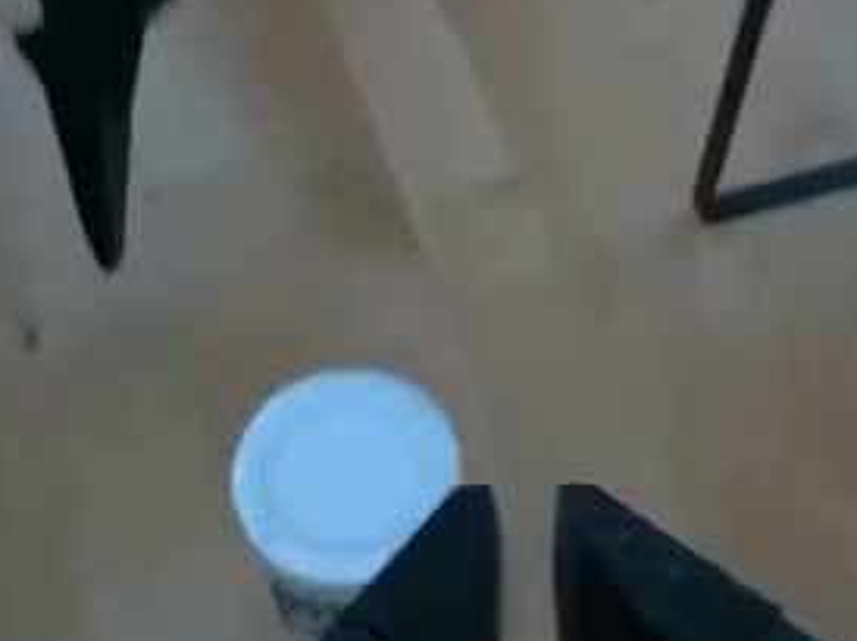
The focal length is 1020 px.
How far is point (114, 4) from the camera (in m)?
0.23
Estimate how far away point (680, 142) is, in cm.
37.3
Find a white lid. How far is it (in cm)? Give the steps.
Position in the image: (345, 467)
Opposite edges: (261, 552), (417, 385)
Size in pixels = sqrt((417 - 261)^2 + (552 - 385)^2) = 229 px
Actual size: about 4.5 cm
Depth = focal length * actual size / size in pixels = 1020 * 4.5 / 229 = 20.0 cm
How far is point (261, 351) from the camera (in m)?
0.33
